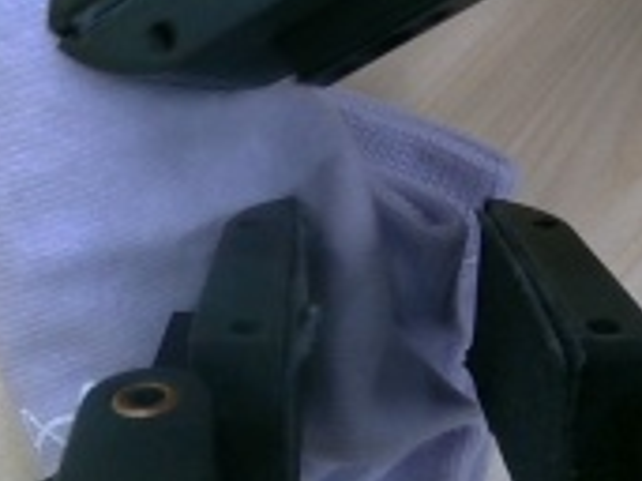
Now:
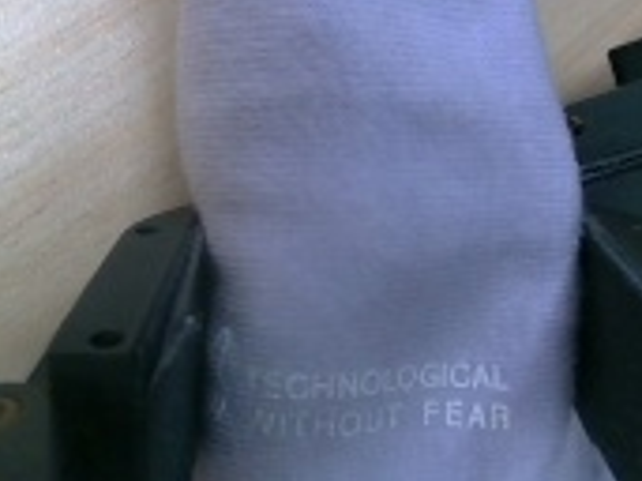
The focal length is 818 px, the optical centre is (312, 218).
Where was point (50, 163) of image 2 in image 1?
out of view
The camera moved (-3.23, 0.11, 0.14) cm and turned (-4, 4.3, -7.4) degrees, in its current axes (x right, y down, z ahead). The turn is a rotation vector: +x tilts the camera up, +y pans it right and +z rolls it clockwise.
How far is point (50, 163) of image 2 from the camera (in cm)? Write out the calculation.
Match in image 1: out of view, so can't triangulate
Depth ≈ 10.2 cm
